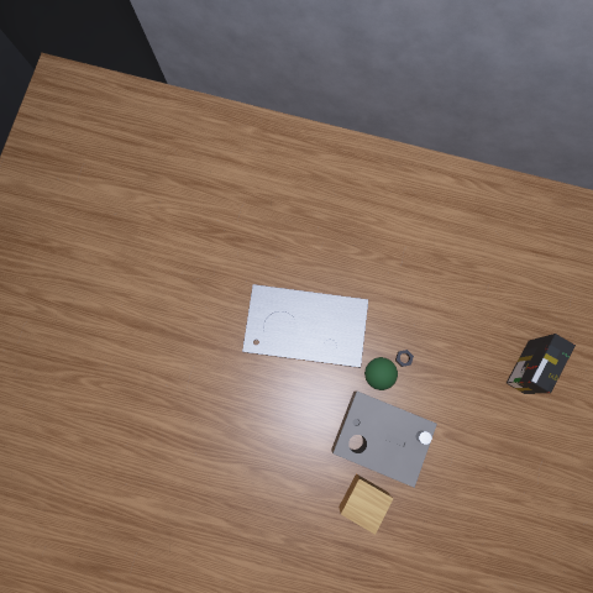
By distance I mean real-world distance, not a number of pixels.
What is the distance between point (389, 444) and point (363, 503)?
approximately 72 mm

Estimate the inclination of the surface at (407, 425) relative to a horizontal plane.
approximately 0°

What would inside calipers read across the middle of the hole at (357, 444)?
approximately 21 mm

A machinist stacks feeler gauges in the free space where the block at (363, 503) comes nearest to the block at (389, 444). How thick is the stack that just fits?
approximately 14 mm

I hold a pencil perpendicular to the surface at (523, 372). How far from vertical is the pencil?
approximately 90°

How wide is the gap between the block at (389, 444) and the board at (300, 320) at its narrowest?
approximately 29 mm

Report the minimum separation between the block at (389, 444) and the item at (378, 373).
approximately 12 mm

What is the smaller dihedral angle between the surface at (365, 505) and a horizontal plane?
approximately 0°

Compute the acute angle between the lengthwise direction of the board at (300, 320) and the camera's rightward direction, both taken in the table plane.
approximately 8°

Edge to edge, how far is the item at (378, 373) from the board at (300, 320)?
approximately 7 mm

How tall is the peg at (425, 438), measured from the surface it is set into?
approximately 21 mm

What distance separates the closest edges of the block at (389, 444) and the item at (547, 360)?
approximately 109 mm

